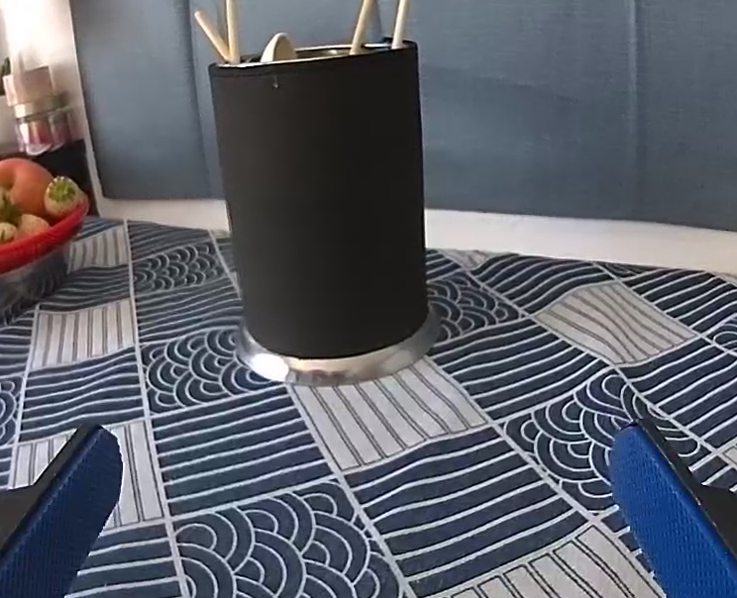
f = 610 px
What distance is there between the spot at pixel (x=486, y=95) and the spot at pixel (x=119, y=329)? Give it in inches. About 12.6 in.
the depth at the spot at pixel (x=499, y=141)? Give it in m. About 0.467 m.
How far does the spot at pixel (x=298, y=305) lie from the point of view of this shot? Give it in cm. The depth is 30.3 cm.
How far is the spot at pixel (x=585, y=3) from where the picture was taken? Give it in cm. Around 38.8 cm.
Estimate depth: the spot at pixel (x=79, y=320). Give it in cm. About 39.1 cm.
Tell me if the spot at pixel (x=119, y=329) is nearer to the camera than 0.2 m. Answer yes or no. No.
